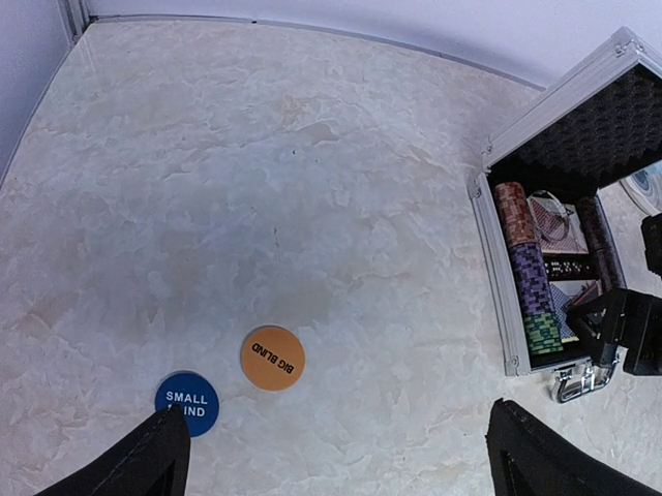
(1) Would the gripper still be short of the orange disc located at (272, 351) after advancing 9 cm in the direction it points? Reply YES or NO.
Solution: YES.
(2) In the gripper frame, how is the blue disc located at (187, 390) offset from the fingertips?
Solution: Left: 10.7 cm, down: 11.3 cm, forward: 10.9 cm.
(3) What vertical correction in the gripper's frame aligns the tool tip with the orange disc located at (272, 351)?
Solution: Down: 10.1 cm.
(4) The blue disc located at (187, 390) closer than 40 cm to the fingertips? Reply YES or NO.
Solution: YES.
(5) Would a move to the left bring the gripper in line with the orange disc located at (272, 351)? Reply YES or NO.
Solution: YES.
